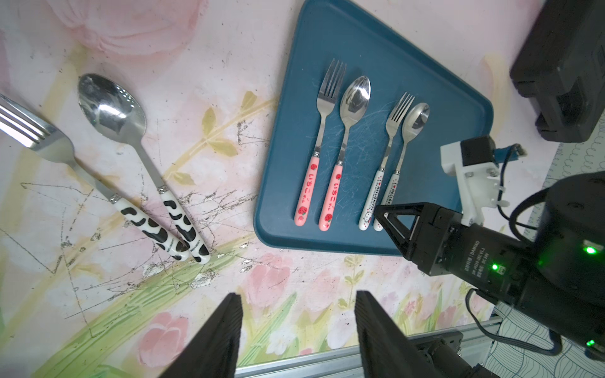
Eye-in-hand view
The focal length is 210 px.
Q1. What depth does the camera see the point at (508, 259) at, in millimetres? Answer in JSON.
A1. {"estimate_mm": 194}

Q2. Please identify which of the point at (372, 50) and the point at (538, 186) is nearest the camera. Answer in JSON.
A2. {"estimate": "point at (372, 50)"}

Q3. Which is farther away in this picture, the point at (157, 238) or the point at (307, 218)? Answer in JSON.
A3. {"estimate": "point at (307, 218)"}

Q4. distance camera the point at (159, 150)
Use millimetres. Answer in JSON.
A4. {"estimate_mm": 200}

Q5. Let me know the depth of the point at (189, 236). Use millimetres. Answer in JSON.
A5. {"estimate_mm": 215}

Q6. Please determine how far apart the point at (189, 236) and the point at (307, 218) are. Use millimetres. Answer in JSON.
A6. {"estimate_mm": 136}

